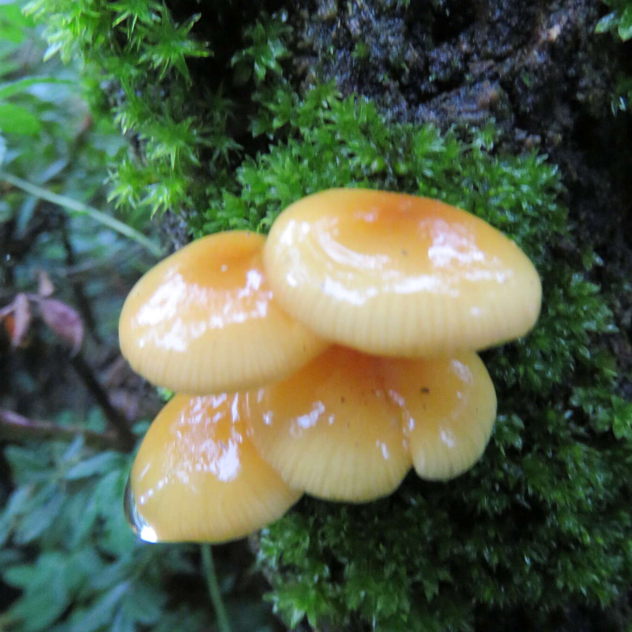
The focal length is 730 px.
> How long is the shiny slimy cap at (398,273) in actual size (cm)?
3.6
> Depth to the mushroom cluster at (319,359), please. Use cm.
10.9
> How far is the shiny slimy cap at (398,273) from me, looking through this camera (cm)?
9.3
